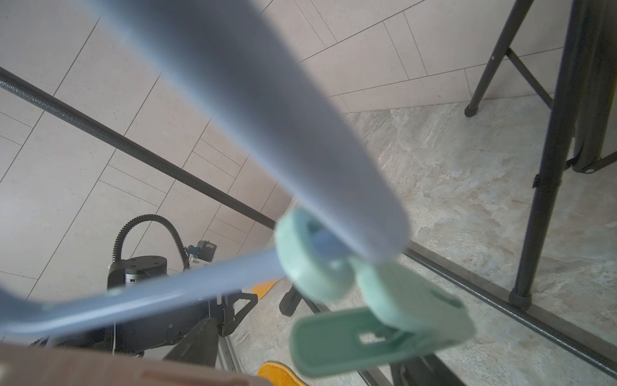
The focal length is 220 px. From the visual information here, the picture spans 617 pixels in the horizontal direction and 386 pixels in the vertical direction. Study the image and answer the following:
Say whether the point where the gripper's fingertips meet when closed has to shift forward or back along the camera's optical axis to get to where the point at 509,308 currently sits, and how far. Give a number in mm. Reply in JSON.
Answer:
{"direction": "forward", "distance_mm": 159}

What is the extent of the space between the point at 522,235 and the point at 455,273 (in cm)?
9.2

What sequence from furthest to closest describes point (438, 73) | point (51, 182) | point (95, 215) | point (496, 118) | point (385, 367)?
point (95, 215)
point (51, 182)
point (438, 73)
point (496, 118)
point (385, 367)

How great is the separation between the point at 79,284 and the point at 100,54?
490mm

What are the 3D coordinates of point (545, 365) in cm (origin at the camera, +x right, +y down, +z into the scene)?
(26.3, 15.9, 22.9)

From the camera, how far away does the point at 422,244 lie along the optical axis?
366mm

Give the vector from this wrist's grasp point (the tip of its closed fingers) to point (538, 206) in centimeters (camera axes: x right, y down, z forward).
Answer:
(20.3, -5.0, 8.8)

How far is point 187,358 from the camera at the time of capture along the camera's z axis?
2.80 inches

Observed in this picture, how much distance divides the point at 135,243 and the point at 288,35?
2.033 ft

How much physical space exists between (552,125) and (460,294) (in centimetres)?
23.0

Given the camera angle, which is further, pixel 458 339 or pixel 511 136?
pixel 511 136

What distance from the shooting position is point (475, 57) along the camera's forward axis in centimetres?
33.7

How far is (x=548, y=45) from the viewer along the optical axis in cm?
28.0

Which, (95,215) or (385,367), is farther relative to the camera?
(95,215)

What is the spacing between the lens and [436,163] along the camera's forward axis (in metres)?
0.407

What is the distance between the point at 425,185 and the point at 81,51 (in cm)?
71.8

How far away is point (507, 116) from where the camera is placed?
0.351m

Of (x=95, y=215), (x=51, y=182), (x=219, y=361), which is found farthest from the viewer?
(x=219, y=361)

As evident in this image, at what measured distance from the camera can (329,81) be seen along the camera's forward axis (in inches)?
23.12

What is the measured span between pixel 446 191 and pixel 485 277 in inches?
5.47

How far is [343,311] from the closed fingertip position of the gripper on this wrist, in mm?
31

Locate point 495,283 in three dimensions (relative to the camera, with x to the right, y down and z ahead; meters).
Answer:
(0.258, 0.096, 0.282)

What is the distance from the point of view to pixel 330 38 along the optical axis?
46.2cm

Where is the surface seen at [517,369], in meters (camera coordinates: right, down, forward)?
(0.245, 0.171, 0.241)

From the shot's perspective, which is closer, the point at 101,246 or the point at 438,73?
the point at 438,73

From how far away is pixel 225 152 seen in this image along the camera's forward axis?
1.997 feet

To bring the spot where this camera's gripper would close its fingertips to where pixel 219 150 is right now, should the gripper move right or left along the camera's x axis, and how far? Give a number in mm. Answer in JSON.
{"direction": "left", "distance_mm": 223}
